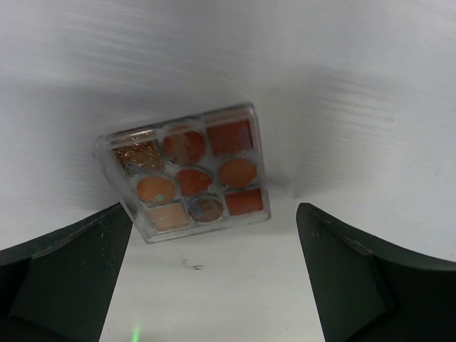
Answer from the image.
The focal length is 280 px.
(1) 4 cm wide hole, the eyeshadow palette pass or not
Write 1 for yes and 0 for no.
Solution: 0
